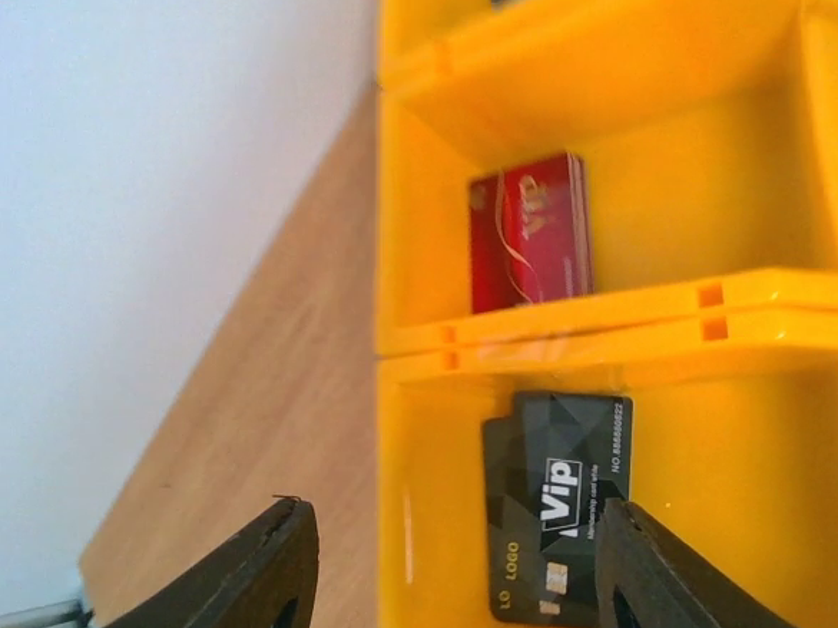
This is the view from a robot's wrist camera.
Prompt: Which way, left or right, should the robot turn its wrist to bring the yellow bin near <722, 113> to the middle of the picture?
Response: right

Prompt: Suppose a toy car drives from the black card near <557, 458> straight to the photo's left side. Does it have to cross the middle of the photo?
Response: yes

